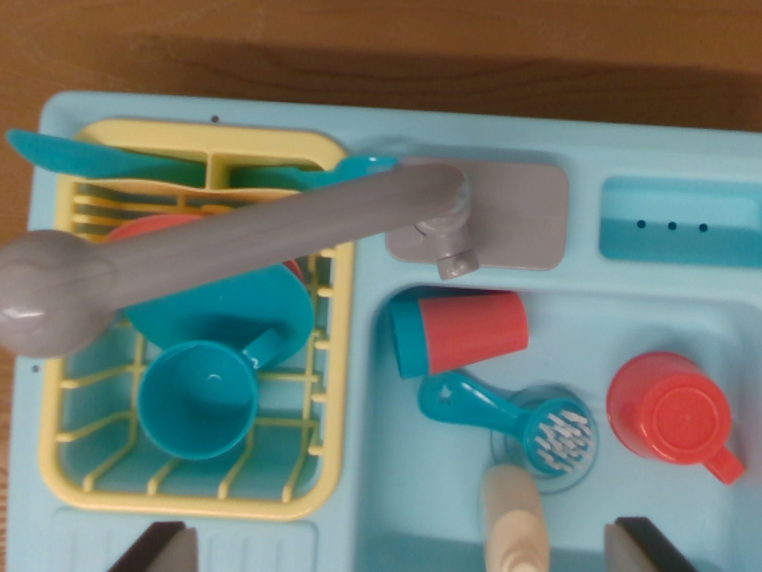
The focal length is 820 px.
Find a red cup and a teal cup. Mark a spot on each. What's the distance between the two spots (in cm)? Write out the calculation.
Red cup: at (670, 411), depth ≈ 40.8 cm
Teal cup: at (199, 387), depth ≈ 44.0 cm
Gap in the image plane ≈ 24.1 cm
Depth gap = 44.0 - 40.8 = 3.2 cm
Straight-line distance = √(gap in the image plane² + depth gap²) = √(24.1² + 3.2²) = 24.3 cm
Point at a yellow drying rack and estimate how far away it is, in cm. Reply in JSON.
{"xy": [89, 212], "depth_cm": 40.4}
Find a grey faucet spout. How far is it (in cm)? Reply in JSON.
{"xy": [50, 293], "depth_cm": 19.8}
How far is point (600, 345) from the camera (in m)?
0.451
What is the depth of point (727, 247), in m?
0.427
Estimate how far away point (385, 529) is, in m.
0.449
